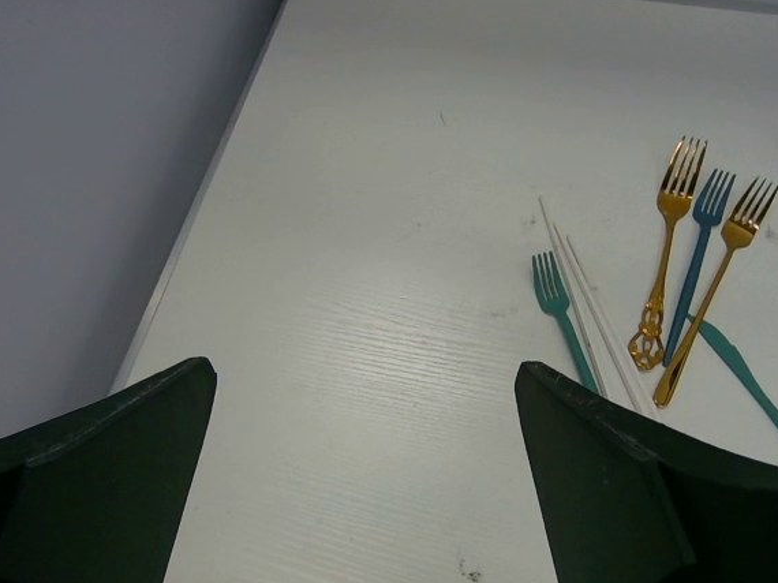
Q: Should the end effector go left or right so it's aligned with the blue fork at (709,209)?
A: right
Q: Still short of the blue fork at (709,209) after the jaws advance 60 centimeters straight ahead? (yes/no)
A: no
Q: if the hand moves 10 centimeters straight ahead, does it still fall short of the teal knife
(yes/no)
A: yes
Q: My fingers vs the teal fork at (550,291): how far apart, left to right in cm?
A: 13.5 centimeters right
Q: Along the approach direction, how far must the gripper still advance to reach the gold fork at (741,225) in cm?
A: approx. 24.4 centimeters
